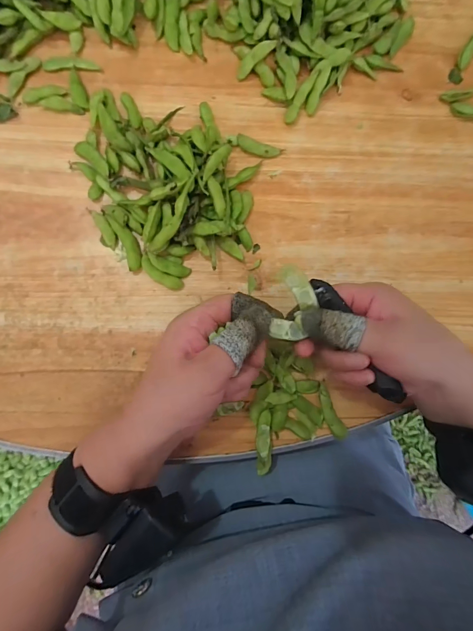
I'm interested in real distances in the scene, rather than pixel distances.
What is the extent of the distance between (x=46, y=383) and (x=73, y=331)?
0.051m

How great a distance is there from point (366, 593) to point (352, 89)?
40.1 cm

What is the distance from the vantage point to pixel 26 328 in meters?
0.298

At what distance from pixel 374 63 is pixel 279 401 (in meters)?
0.332

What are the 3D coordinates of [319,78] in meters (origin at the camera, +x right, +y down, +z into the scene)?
(0.078, -0.221, 0.313)

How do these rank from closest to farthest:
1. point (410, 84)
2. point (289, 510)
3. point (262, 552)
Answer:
point (262, 552)
point (289, 510)
point (410, 84)

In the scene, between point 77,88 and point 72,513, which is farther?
point 77,88

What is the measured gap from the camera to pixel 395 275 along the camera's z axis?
0.318m

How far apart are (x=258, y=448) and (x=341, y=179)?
260mm

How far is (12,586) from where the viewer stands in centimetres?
22.2

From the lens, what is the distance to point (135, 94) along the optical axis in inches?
12.40

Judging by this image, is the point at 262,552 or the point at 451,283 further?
the point at 451,283

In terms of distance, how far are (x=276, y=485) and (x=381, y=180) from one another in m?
0.303

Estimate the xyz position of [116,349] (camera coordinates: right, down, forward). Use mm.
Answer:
(-107, 30, 300)

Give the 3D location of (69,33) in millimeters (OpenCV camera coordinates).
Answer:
(-154, -260, 310)

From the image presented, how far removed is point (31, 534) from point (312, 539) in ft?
0.616

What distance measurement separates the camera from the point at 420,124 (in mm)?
330

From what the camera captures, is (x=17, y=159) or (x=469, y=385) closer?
(x=469, y=385)

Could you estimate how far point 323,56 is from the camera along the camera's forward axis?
312 millimetres

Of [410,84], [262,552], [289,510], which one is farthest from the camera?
[410,84]

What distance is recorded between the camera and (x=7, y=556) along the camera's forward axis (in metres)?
0.227

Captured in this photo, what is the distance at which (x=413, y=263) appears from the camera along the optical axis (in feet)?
1.045

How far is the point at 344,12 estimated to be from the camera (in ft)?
0.993
